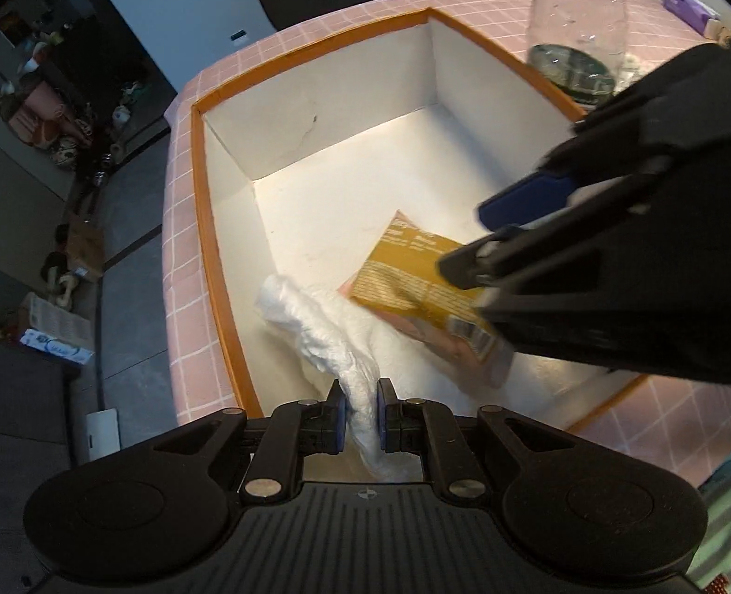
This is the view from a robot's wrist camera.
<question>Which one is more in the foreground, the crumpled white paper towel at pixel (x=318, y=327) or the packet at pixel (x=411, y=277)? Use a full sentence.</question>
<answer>Checking the crumpled white paper towel at pixel (x=318, y=327) against the packet at pixel (x=411, y=277), the one with less depth is the crumpled white paper towel.</answer>
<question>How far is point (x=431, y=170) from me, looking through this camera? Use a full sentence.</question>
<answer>Measured from the camera, point (x=431, y=170) is 11.1 inches away.</answer>
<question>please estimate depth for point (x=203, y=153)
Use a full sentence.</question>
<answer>Seen from the camera, point (x=203, y=153) lies at a depth of 8.3 inches.</answer>
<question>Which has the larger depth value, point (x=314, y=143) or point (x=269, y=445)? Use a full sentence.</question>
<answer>Of the pair point (x=314, y=143) and point (x=269, y=445), the one farther out is point (x=314, y=143).</answer>
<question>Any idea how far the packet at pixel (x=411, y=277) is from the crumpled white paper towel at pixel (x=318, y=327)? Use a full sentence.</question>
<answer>From the packet at pixel (x=411, y=277) to the crumpled white paper towel at pixel (x=318, y=327) it is 3.8 inches.</answer>
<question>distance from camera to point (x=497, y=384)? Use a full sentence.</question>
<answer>The distance from the camera to point (x=497, y=384) is 8.2 inches.</answer>
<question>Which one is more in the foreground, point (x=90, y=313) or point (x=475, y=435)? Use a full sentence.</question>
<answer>Between point (x=90, y=313) and point (x=475, y=435), the one closer to the camera is point (x=475, y=435).</answer>
